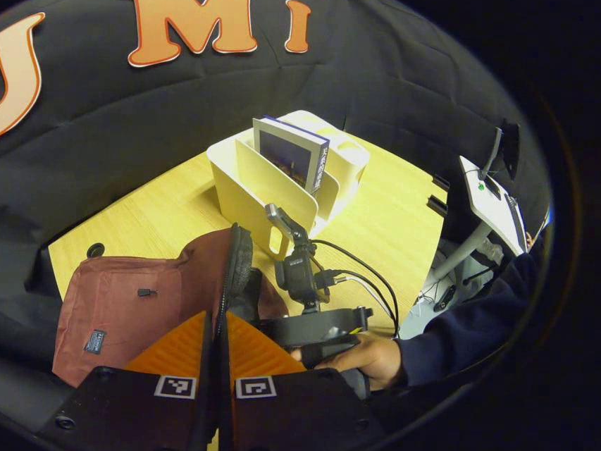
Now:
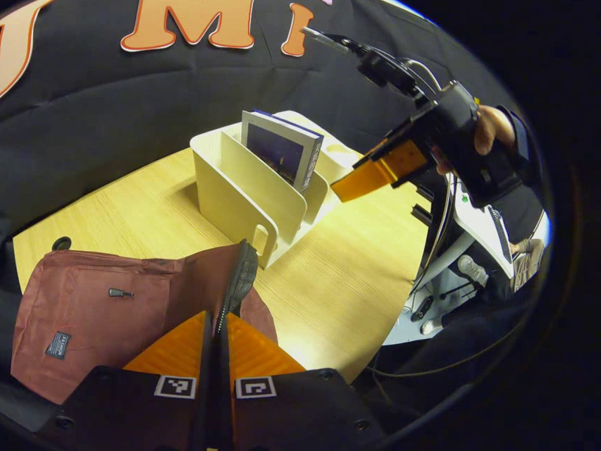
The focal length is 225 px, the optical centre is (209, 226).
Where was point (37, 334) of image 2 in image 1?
[77, 333]
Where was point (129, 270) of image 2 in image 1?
[155, 271]
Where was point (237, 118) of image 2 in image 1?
[249, 123]
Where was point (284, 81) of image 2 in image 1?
[293, 77]
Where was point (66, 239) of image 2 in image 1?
[99, 245]
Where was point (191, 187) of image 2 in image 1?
[212, 191]
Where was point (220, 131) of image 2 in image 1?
[233, 138]
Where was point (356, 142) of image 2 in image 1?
[371, 132]
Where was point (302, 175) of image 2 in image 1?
[312, 178]
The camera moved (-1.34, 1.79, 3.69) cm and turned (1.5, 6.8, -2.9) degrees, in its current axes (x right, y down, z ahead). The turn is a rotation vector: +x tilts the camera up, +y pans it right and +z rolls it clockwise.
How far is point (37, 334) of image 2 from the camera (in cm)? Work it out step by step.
In image 1: (77, 333)
Lens distortion: too large to triangulate
Depth ~ 22.1 cm
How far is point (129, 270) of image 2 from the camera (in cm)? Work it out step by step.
In image 1: (155, 271)
Lens distortion: too large to triangulate
Depth ~ 32.5 cm
